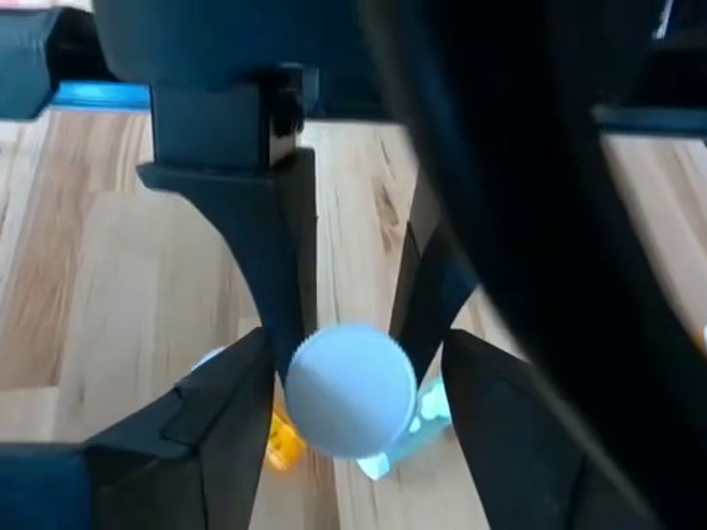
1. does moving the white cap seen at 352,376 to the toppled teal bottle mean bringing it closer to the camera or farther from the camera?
Farther
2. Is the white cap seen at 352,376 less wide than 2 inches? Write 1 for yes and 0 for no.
1
